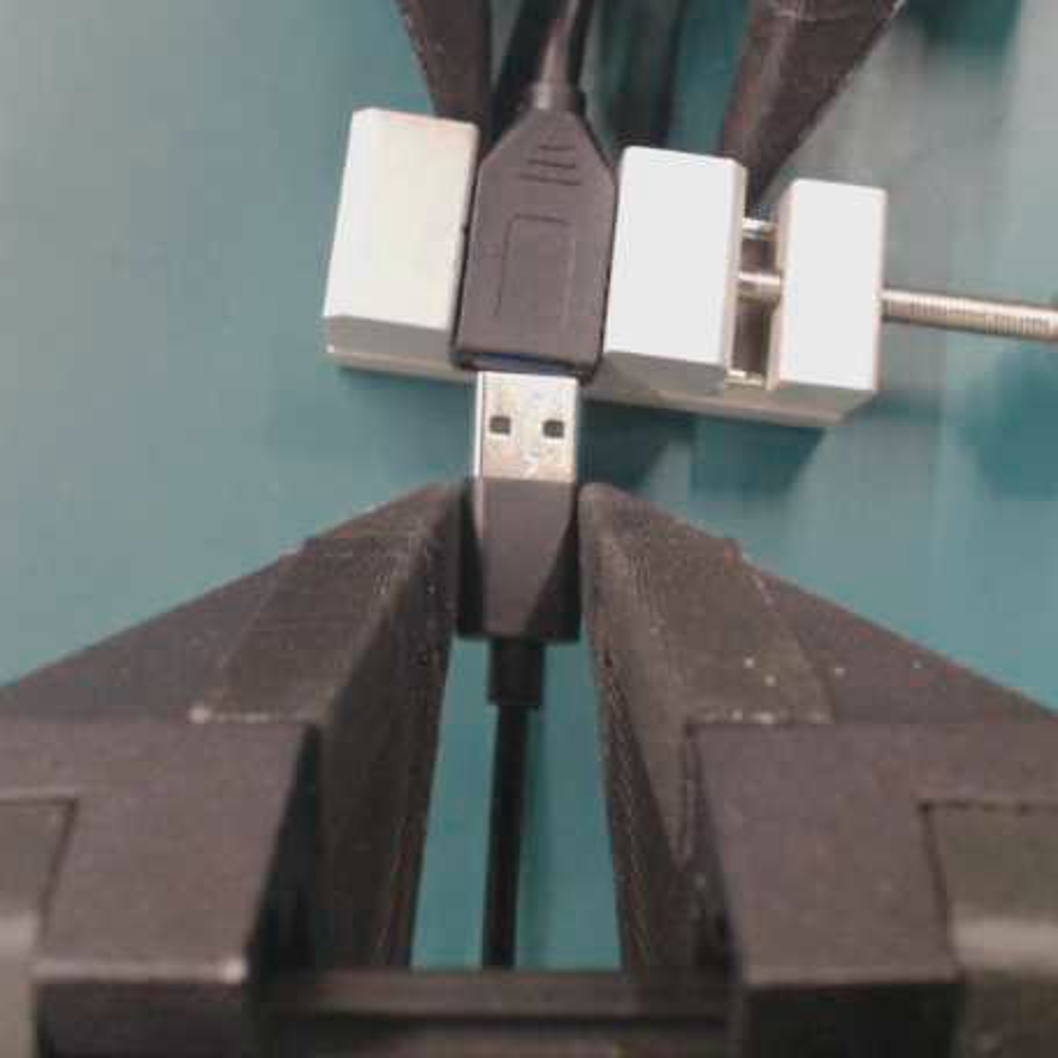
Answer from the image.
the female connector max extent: 2.9cm
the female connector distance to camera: 16.4cm
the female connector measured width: 1.5cm
